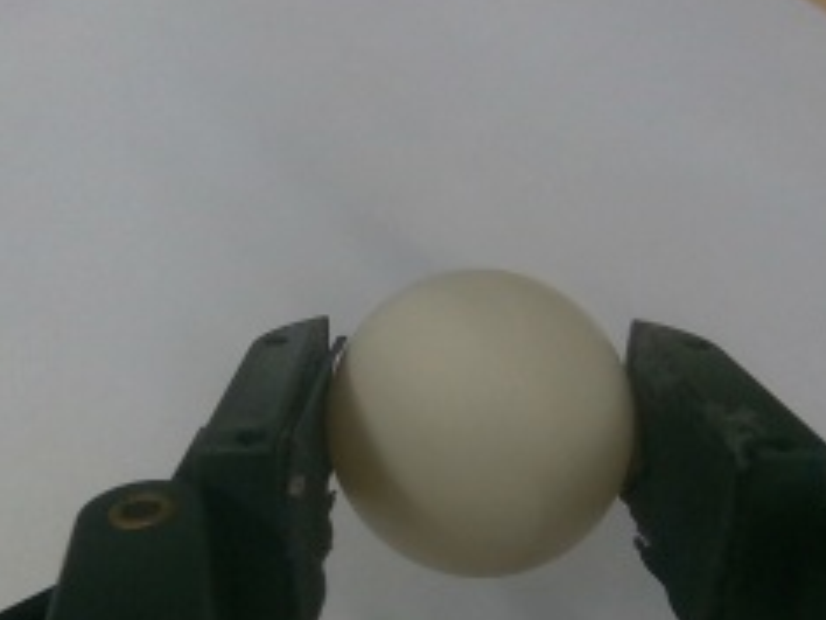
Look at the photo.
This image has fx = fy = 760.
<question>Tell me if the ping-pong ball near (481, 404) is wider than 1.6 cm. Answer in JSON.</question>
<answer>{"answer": true}</answer>
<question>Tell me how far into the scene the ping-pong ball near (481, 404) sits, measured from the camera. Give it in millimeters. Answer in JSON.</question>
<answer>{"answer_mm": 88}</answer>
